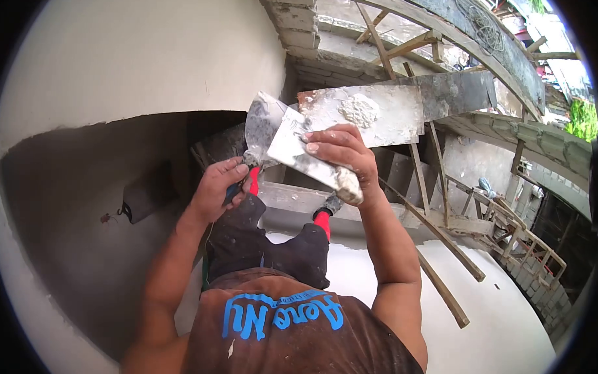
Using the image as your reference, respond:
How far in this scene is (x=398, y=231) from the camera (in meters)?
0.316

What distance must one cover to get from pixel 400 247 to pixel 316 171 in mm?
225

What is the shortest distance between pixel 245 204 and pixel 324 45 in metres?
2.269

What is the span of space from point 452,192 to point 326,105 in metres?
2.571

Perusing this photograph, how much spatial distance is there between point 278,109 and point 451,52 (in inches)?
279.59

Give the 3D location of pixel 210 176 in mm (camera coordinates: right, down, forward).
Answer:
(-148, -18, 314)

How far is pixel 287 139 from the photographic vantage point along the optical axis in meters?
0.238

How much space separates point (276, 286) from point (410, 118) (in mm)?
1184

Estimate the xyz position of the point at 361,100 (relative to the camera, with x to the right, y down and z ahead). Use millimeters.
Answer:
(355, -492, 1031)

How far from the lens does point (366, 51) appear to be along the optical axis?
178.3 cm

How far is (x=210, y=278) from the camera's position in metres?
0.475

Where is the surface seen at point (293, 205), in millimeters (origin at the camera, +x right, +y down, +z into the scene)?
(-33, 118, 1321)

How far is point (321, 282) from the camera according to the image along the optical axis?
1.838ft

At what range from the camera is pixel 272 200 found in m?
1.253

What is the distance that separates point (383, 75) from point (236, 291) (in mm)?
1316

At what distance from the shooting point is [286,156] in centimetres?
20.3

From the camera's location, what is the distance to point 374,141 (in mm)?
1111

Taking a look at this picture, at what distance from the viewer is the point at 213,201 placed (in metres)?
0.311
